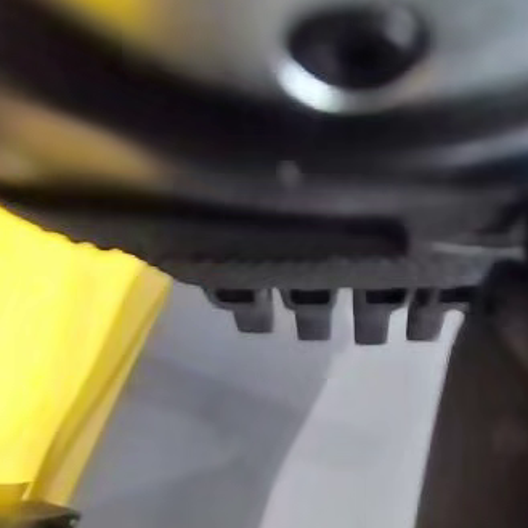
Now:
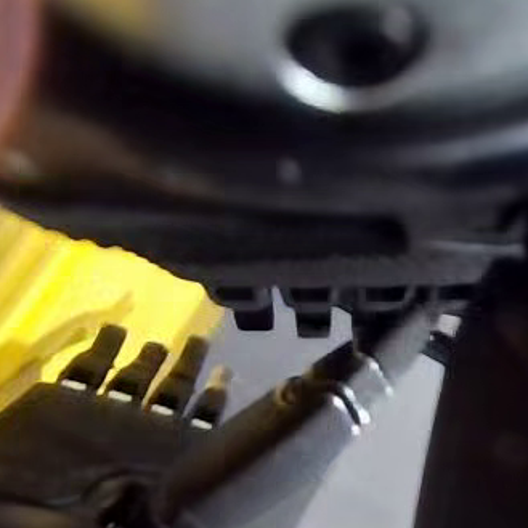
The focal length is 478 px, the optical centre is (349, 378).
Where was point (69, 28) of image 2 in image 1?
on the gripper
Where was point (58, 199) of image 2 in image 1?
on the gripper
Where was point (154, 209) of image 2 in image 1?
on the gripper
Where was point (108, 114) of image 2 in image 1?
on the gripper
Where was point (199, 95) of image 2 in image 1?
on the gripper
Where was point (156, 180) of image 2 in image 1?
on the gripper
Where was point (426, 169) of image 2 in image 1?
on the gripper
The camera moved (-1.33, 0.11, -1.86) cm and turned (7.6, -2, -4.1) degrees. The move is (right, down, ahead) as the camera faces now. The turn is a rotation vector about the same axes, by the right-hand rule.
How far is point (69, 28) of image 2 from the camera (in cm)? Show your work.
In image 1: it moves with the camera, so can't triangulate
Depth ~ 4.1 cm
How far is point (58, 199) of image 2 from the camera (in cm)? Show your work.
In image 1: it moves with the camera, so can't triangulate
Depth ~ 5.3 cm
